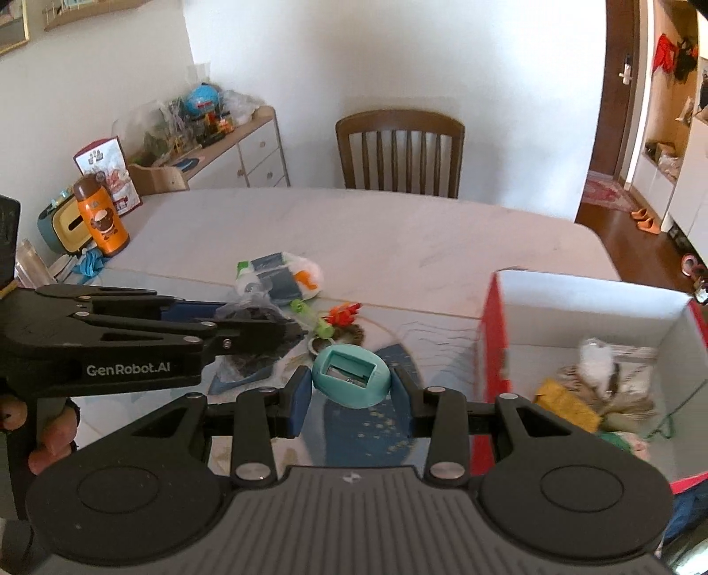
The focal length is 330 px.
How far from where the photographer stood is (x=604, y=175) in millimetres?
2233

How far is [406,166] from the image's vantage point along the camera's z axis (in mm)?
1164

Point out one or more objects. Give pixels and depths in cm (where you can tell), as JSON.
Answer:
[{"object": "tissue pack", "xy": [279, 277], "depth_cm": 42.8}, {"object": "orange bottle", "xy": [102, 217], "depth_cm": 55.5}, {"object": "wooden chair", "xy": [398, 155], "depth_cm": 114.4}, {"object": "orange keyring toy", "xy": [343, 314]}, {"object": "green tube", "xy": [312, 316], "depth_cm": 40.4}, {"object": "teal egg-shaped sharpener", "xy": [352, 383], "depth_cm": 13.6}]

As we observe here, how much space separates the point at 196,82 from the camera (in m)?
1.095

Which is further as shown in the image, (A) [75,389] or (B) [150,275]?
(B) [150,275]

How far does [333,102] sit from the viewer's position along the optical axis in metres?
1.135

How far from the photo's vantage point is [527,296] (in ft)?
1.012

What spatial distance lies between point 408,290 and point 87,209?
2.202ft

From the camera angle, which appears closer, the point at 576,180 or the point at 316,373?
the point at 316,373

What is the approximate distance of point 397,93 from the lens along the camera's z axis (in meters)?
1.053

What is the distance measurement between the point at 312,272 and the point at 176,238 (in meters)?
0.379

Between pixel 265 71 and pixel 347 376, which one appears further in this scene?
pixel 265 71

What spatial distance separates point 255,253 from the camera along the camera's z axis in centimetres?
54.5

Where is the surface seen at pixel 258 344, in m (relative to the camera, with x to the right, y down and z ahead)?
(-0.050, 0.026, 0.173)

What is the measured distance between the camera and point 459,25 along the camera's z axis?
794mm

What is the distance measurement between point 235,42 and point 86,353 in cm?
143.4

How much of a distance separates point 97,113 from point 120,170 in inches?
12.54

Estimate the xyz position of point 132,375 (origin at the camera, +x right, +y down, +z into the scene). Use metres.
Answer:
(-0.079, 0.029, 0.099)
